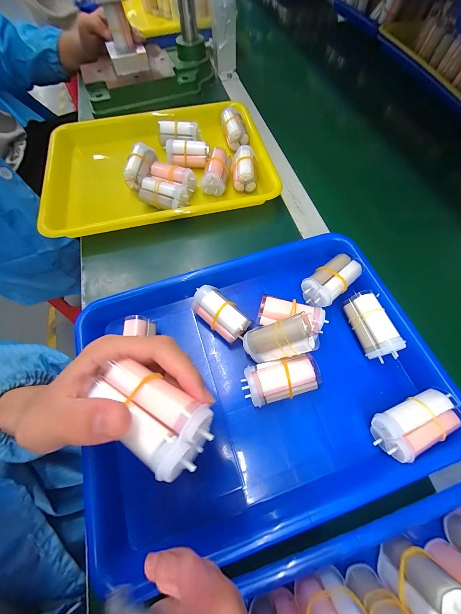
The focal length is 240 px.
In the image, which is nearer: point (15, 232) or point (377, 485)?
point (377, 485)

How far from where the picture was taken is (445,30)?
42.7 cm

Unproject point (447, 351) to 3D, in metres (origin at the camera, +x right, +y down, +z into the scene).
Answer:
(0.467, 0.096, 0.507)

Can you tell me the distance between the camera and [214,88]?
495 mm

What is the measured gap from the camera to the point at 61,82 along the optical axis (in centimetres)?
59.2

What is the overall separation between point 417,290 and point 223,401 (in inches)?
22.55

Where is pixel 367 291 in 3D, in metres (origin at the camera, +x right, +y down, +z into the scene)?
(0.144, -0.016, 0.247)

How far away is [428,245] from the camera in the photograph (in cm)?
53.4

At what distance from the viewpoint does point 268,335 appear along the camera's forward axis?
22.4 centimetres

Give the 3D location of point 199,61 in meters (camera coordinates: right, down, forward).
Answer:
(-0.062, -0.491, 0.470)

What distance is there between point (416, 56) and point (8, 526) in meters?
0.979

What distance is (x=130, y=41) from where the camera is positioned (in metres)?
0.436

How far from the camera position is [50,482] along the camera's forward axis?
0.262 metres

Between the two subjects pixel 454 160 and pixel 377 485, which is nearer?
pixel 377 485

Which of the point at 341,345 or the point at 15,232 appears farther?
the point at 15,232

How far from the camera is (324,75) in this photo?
0.708 m

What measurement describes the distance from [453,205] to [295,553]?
649 millimetres

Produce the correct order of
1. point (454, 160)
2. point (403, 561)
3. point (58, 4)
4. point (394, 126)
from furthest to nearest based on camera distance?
point (58, 4) → point (394, 126) → point (454, 160) → point (403, 561)

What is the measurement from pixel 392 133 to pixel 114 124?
25.32 inches

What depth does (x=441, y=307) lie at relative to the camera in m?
0.524

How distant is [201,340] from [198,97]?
51.8 cm

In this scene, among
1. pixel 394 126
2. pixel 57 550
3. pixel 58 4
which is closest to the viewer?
pixel 57 550

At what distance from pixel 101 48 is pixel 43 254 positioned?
45.9 cm
